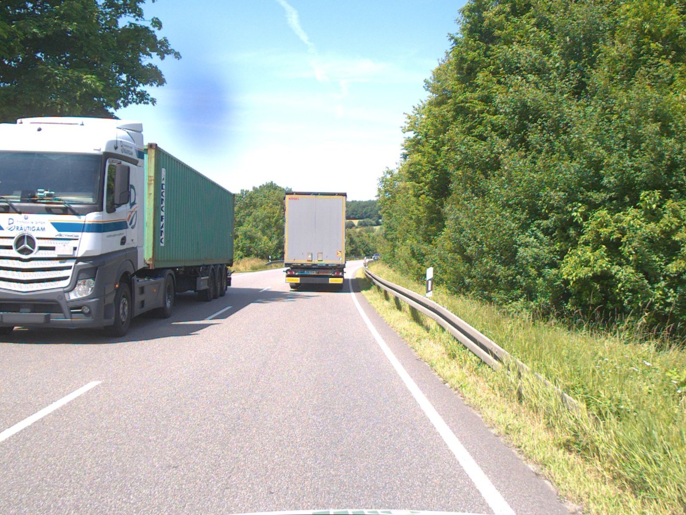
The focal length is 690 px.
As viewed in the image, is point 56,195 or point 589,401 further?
point 56,195

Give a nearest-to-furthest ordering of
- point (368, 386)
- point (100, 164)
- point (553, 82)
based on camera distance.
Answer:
point (368, 386)
point (100, 164)
point (553, 82)

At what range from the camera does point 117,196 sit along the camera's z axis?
44.7ft

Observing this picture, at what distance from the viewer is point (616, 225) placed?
11896 mm

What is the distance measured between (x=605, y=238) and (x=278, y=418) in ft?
25.4

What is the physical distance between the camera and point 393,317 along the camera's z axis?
16.6 m

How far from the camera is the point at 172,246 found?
1662cm

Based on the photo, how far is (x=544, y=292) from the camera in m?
13.7

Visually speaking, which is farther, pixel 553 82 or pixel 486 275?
pixel 486 275

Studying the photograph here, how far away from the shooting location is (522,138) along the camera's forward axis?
682 inches

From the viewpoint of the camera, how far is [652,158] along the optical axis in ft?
37.7

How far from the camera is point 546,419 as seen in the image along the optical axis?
6093mm

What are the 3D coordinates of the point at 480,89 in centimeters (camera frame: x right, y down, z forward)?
(375, -437, 1897)

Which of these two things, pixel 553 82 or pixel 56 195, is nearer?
pixel 56 195

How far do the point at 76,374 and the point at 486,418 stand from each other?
520cm

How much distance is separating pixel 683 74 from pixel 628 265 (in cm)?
450

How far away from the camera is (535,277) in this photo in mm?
13655

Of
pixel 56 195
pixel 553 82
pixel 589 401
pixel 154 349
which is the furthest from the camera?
pixel 553 82

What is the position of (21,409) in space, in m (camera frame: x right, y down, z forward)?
(-3.18, 1.43, 6.80)

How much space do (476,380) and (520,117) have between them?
983cm

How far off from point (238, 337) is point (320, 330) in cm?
208

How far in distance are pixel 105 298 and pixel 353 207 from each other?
16.3 m

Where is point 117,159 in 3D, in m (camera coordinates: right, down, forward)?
(-4.21, -1.73, 12.82)
